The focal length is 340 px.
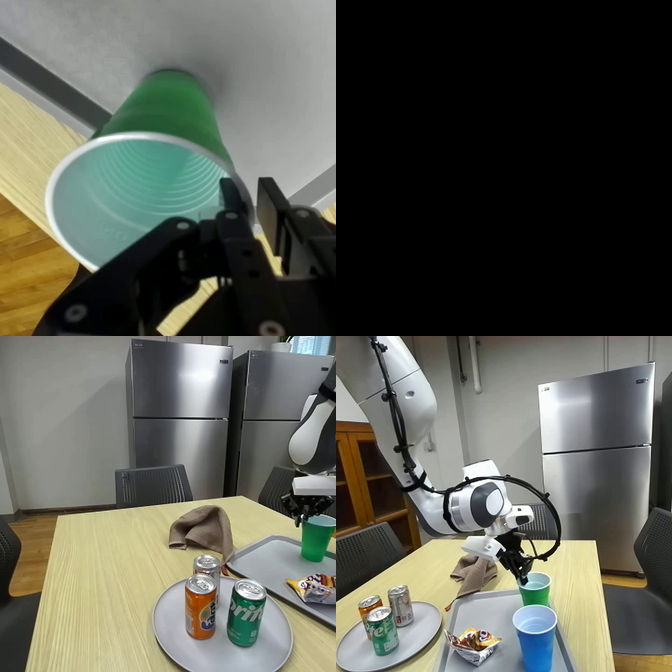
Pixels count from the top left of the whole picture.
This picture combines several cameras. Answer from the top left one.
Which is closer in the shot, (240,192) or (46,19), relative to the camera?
(240,192)

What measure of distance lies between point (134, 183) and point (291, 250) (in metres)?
0.118

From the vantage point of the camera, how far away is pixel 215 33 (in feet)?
0.711

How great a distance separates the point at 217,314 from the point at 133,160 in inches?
5.84

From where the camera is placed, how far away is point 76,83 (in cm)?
24.7

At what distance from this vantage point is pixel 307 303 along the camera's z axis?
0.085 metres

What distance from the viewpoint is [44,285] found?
5.411 ft

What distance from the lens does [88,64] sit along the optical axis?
0.780 ft

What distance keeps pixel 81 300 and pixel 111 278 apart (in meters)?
0.010

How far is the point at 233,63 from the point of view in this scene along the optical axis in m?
0.227

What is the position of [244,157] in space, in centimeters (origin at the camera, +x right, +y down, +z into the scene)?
(6.1, -0.9, 26.9)

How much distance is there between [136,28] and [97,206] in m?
0.117

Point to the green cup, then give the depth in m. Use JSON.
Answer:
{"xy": [173, 112], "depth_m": 0.154}

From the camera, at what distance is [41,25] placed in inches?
8.89

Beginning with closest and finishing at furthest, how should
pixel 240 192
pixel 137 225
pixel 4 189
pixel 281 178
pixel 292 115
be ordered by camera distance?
pixel 240 192 → pixel 137 225 → pixel 292 115 → pixel 281 178 → pixel 4 189

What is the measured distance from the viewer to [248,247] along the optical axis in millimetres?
98

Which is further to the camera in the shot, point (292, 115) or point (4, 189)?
point (4, 189)

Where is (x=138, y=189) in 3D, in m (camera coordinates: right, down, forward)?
(-0.018, 0.014, 0.216)
